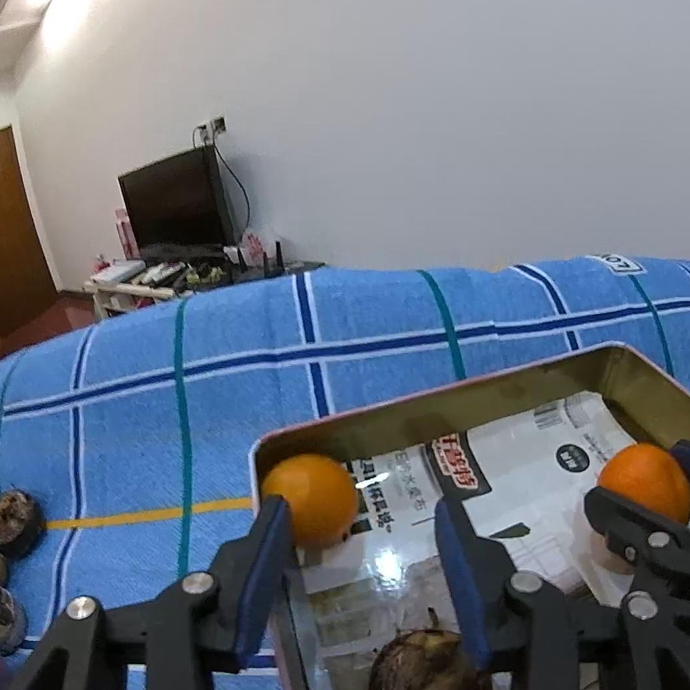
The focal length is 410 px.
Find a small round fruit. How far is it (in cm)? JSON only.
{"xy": [319, 490], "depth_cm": 14.3}
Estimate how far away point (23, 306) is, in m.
2.879
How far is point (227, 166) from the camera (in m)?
1.397
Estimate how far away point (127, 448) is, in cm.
20.5
